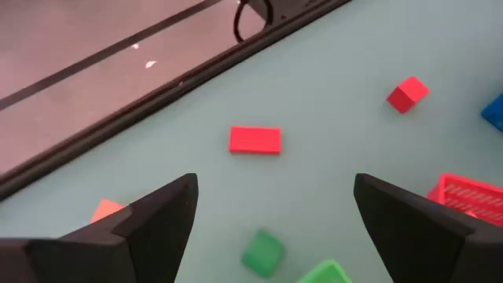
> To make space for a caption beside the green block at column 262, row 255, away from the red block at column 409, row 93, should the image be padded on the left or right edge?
left
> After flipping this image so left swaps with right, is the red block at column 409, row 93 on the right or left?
left
